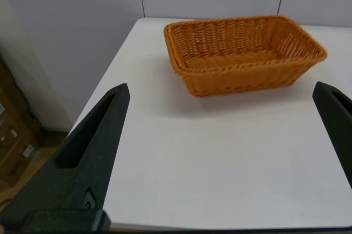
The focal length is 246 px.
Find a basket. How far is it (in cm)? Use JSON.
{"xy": [241, 54], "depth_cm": 60.9}
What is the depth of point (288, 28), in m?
0.563
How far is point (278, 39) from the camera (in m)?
0.593
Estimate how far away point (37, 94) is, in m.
1.080
